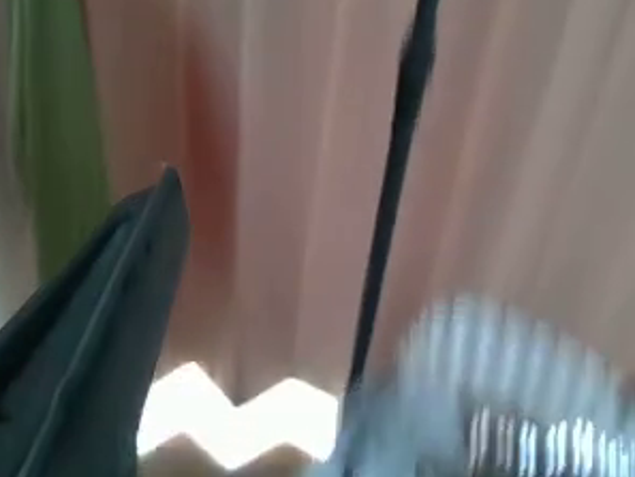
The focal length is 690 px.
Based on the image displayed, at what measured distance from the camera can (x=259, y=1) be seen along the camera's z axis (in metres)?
0.82

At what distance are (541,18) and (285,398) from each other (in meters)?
0.76

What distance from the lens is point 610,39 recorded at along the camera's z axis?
0.85 meters

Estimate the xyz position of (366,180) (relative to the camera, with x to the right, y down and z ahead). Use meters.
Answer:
(0.072, -0.082, 0.987)

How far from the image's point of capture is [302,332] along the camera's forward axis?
118.8 cm

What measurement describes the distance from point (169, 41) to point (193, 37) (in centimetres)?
2.8

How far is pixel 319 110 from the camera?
0.91 metres

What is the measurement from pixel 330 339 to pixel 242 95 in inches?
18.87

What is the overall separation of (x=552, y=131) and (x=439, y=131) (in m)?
0.16

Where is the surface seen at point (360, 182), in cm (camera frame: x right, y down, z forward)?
(6.3, -7.9, 98.8)

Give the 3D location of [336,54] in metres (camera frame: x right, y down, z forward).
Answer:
(0.026, -0.228, 0.863)

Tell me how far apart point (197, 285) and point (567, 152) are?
0.59 meters

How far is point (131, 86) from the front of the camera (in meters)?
0.89

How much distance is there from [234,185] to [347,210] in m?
0.17

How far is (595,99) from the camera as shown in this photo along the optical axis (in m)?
0.90

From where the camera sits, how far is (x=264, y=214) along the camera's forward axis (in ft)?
3.36

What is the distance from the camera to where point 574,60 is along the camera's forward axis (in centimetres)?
86.7

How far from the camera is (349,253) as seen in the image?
1.08 meters
